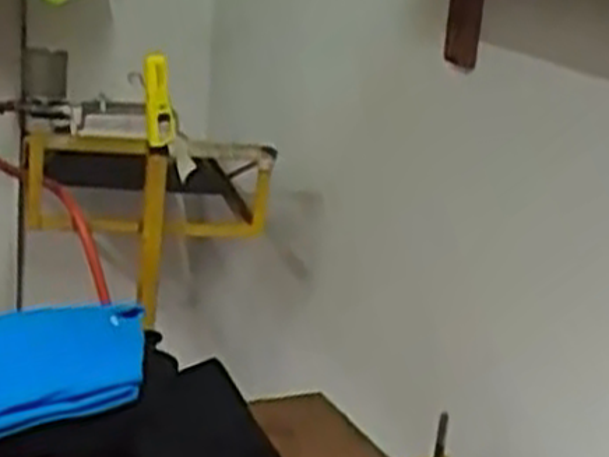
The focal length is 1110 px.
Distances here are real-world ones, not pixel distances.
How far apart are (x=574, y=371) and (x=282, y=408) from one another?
38.3 cm

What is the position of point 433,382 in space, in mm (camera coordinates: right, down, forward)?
(164, 194, 1409)

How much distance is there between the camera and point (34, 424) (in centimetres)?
109.6

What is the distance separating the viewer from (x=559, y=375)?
1.405 m

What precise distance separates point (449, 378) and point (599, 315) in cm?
20.0

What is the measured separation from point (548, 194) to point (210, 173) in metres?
0.852

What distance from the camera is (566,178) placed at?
1.331m

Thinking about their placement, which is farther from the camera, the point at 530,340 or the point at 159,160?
the point at 159,160

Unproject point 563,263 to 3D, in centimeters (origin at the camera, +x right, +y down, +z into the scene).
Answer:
(31.7, 4.3, 135.9)

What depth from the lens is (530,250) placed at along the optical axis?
1.358m

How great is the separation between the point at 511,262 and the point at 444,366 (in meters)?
0.158

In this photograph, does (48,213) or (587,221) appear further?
(48,213)

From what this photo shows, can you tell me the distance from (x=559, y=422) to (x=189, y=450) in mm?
526

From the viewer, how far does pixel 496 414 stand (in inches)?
56.44

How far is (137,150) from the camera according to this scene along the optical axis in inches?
75.57

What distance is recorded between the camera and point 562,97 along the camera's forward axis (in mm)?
1265

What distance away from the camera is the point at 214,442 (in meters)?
1.229

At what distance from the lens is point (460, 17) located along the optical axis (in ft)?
5.131

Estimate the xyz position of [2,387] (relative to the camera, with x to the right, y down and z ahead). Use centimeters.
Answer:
(-29.6, 15.6, 108.9)

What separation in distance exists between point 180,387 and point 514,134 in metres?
0.520

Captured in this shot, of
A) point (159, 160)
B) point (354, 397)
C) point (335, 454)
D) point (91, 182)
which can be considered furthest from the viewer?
point (91, 182)

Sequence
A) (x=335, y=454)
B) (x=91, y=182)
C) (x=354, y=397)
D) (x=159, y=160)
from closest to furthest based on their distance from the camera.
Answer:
(x=335, y=454) < (x=354, y=397) < (x=159, y=160) < (x=91, y=182)
